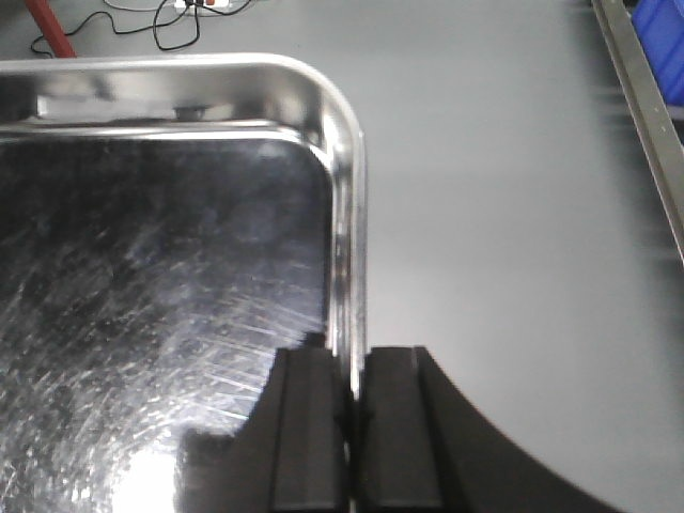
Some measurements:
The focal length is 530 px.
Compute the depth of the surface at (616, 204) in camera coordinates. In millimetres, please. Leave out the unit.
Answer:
1376
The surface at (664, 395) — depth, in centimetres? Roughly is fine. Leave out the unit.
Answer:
111
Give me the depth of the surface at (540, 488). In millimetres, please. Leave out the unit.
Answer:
71
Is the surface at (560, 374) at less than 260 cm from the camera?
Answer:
Yes
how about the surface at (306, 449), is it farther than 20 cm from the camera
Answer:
No
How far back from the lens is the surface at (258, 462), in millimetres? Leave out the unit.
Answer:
81
